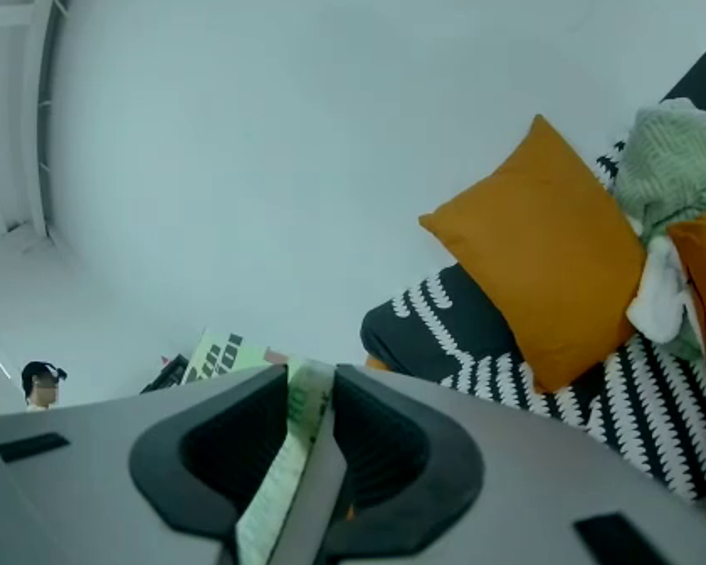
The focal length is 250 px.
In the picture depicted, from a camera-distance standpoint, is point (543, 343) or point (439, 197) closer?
point (543, 343)

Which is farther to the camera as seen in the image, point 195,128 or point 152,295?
point 152,295

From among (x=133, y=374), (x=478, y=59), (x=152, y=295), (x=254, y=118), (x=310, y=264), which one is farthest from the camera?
(x=133, y=374)

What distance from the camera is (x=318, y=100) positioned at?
0.53 metres

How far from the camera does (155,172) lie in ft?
2.40

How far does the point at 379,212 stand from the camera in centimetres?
66.5

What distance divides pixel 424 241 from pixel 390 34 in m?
0.52

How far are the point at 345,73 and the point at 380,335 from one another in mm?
756

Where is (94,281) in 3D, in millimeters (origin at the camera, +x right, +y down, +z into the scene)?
(-1857, 57, 1309)

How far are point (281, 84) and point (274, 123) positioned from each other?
4.13 inches

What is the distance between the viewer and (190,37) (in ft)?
1.47

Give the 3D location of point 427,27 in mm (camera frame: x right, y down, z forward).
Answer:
(181, -533, 381)

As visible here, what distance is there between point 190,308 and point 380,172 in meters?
1.08

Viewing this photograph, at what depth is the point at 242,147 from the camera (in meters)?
0.63

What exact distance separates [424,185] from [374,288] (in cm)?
35.2

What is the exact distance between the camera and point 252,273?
0.88 meters

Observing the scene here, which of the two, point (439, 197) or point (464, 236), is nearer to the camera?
point (464, 236)

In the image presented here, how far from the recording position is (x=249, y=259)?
2.802 ft

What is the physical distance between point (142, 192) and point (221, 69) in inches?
24.68

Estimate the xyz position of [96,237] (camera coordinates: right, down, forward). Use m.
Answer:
(-1.468, -0.213, 1.020)

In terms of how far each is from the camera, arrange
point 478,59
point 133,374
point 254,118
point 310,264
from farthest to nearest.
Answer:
point 133,374, point 310,264, point 254,118, point 478,59

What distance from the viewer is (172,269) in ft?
3.24

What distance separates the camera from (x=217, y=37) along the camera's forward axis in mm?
450
